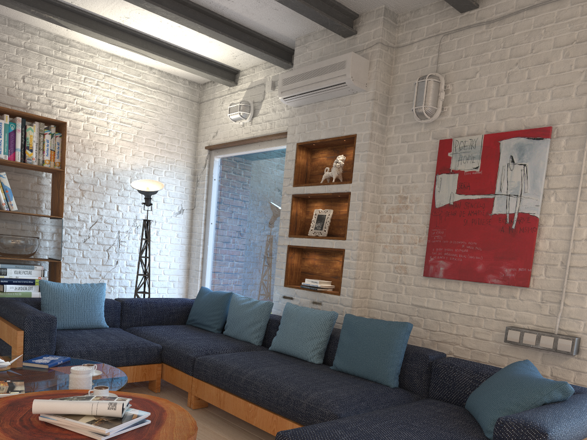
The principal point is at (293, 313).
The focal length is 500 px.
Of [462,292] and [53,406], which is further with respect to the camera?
[462,292]

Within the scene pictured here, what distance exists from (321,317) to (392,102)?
1732 millimetres

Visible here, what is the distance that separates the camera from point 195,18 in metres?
3.93

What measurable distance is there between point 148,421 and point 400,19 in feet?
11.3

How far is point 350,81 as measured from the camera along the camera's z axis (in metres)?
3.65

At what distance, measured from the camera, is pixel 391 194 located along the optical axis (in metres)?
3.81

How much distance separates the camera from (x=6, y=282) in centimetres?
439

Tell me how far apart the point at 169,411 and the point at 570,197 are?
98.6 inches

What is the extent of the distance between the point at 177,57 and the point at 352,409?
155 inches

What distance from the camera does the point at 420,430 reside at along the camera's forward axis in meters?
2.32

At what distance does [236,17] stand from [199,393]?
301 cm

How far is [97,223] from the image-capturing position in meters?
5.21

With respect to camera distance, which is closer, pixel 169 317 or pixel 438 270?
pixel 438 270

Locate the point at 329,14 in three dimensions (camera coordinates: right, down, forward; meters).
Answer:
(0.27, -2.20, 3.68)

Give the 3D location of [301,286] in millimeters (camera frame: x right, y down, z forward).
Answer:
(67, -232, 4302)

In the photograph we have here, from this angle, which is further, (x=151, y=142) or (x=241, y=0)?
(x=151, y=142)

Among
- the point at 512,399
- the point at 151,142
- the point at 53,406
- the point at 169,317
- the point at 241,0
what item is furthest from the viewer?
the point at 151,142

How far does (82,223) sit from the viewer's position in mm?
5114

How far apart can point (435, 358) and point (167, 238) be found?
3.72 m

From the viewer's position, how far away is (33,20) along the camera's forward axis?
14.6ft

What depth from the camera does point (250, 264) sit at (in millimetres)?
5272

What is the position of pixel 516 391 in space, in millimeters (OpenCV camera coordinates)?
(1038, 363, 2329)

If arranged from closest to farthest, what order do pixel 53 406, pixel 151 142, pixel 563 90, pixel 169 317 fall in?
pixel 53 406, pixel 563 90, pixel 169 317, pixel 151 142
